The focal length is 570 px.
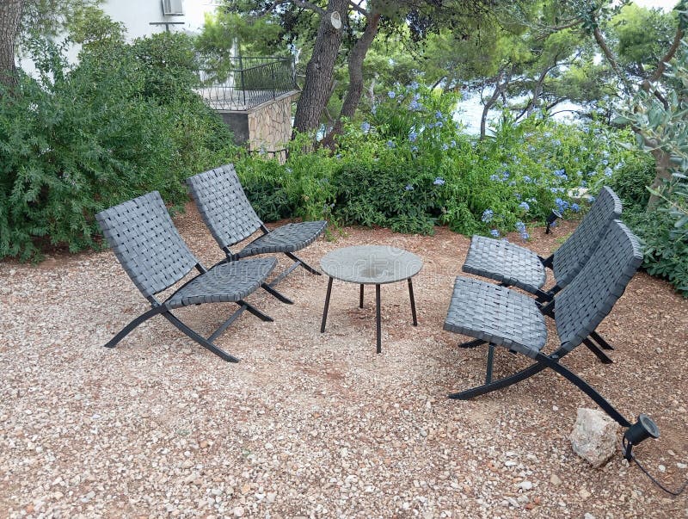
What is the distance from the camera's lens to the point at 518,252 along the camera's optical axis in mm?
4203

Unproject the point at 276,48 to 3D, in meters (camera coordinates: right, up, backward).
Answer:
(-1.83, 5.72, -15.33)

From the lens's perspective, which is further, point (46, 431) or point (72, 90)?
point (72, 90)

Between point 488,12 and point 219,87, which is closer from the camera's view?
point 488,12

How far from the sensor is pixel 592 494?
96.2 inches

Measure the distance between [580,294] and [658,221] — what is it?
7.05 ft

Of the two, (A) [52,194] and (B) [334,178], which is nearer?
(A) [52,194]

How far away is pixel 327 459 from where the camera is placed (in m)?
2.66

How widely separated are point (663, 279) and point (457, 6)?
29.2ft

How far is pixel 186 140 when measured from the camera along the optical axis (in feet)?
21.8

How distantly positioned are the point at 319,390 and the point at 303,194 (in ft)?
10.1

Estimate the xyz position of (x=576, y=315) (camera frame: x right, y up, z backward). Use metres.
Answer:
(1.22, -0.29, -2.96)

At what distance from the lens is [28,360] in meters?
3.54

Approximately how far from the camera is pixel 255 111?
1248cm

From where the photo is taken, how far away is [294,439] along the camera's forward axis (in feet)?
9.13

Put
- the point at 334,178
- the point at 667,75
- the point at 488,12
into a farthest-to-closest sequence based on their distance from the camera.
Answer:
the point at 488,12, the point at 334,178, the point at 667,75

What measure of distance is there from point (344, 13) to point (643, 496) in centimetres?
1001

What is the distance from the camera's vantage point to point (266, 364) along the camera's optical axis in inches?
136

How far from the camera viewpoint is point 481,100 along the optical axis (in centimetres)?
2222

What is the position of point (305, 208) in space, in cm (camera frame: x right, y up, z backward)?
(-41, 54, -598)

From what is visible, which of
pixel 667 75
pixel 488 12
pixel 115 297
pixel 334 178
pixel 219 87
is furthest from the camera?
pixel 219 87

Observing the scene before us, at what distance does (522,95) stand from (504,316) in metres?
21.6

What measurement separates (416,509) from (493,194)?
4076 mm
